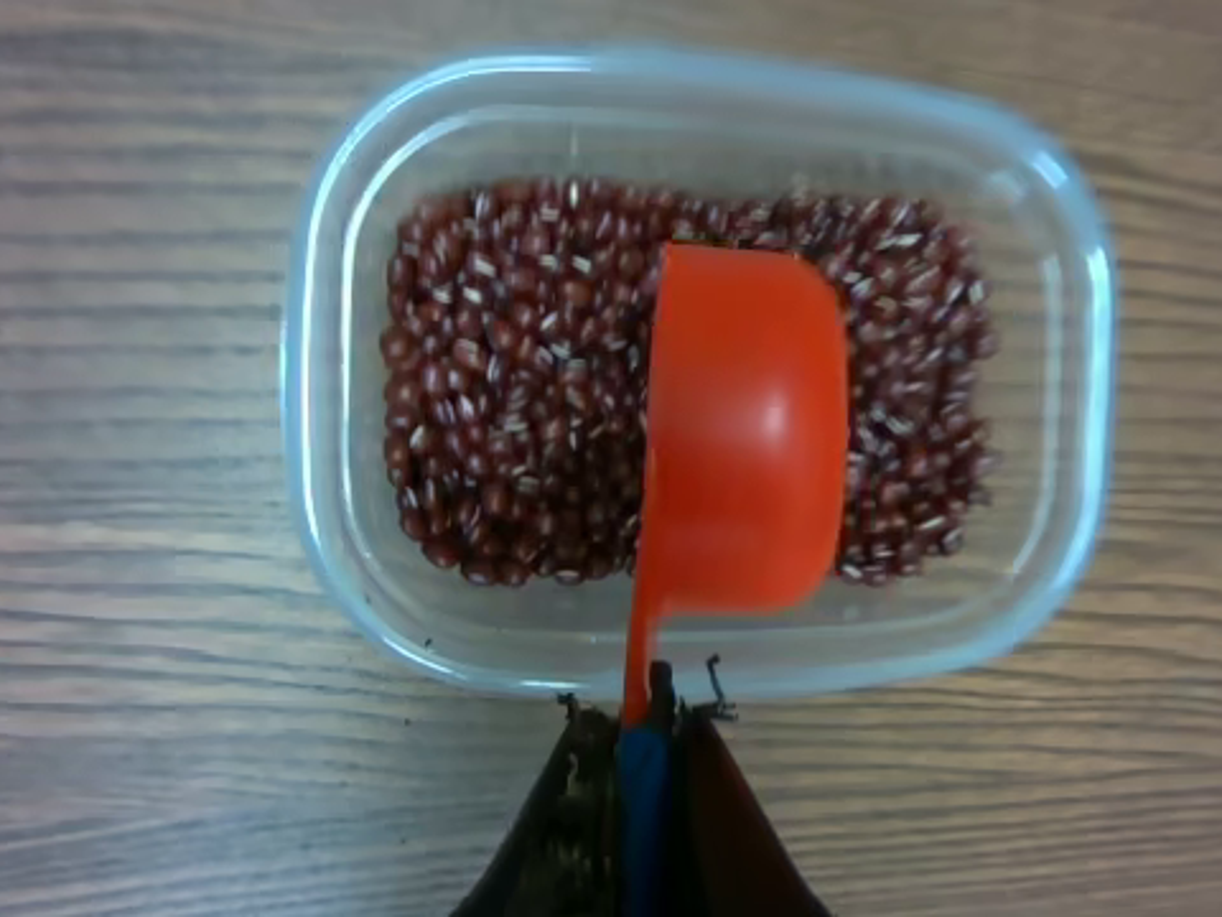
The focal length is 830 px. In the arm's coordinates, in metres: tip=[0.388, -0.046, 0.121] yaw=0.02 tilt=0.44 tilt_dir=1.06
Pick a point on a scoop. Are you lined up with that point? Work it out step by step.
Scoop: at (731, 497)
Going straight down, the gripper lands at: (571, 585)
Offset right in the picture: about 0.015 m
Offset up in the picture: about 0.028 m
Picture right, in the arm's axes = (cos(yaw), sin(yaw)) = (cos(0.02), sin(0.02)) = (1.000, 0.020)
Picture up, in the arm's axes = (-sin(yaw), cos(yaw)) = (-0.020, 1.000)
Move = offset right * picture right + offset up * picture up = 0.015 * (1.000, 0.020) + 0.028 * (-0.020, 1.000) = (0.014, 0.028) m
Target = tip + move = (0.388, -0.046) + (0.014, 0.028) = (0.402, -0.018) m
Length of the move = sqrt(0.014^2 + 0.028^2) = 0.031 m
Lined up (within 0.02 m)? 0.031 >= 0.02, so no
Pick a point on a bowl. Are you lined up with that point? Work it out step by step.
Bowl: at (698, 123)
Going straight down, the gripper lands at: (571, 585)
Offset right in the picture: about 0.020 m
Offset up in the picture: about 0.094 m
Picture right, in the arm's axes = (cos(yaw), sin(yaw)) = (cos(0.02), sin(0.02)) = (1.000, 0.020)
Picture up, in the arm's axes = (-sin(yaw), cos(yaw)) = (-0.020, 1.000)
Move = offset right * picture right + offset up * picture up = 0.020 * (1.000, 0.020) + 0.094 * (-0.020, 1.000) = (0.018, 0.094) m
Target = tip + move = (0.388, -0.046) + (0.018, 0.094) = (0.406, 0.048) m
Length of the move = sqrt(0.018^2 + 0.094^2) = 0.096 m
Lined up (within 0.02 m)? 0.096 >= 0.02, so no
